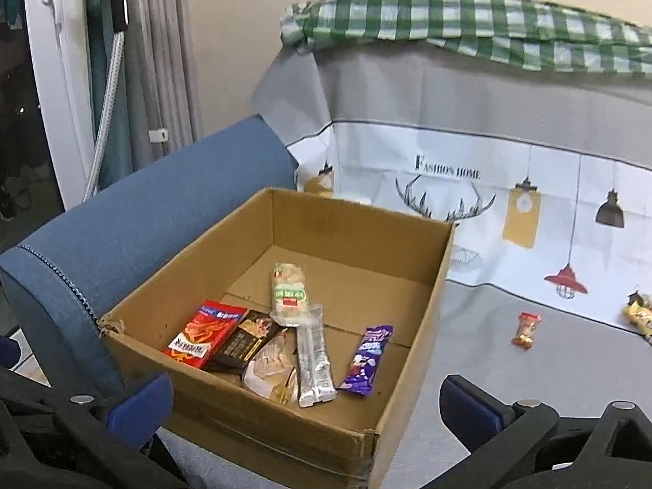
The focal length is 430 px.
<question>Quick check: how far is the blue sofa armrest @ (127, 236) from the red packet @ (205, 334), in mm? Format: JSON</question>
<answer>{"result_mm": 150}</answer>
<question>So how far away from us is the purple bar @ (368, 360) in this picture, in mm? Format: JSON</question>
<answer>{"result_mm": 445}</answer>
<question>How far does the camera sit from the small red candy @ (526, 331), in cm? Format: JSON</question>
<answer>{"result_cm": 53}</answer>
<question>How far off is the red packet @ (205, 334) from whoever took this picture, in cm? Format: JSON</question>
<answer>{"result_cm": 49}</answer>
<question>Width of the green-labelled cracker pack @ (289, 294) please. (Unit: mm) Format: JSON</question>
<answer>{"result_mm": 42}</answer>
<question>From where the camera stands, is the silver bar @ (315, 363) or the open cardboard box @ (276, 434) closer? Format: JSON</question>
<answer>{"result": "open cardboard box"}</answer>
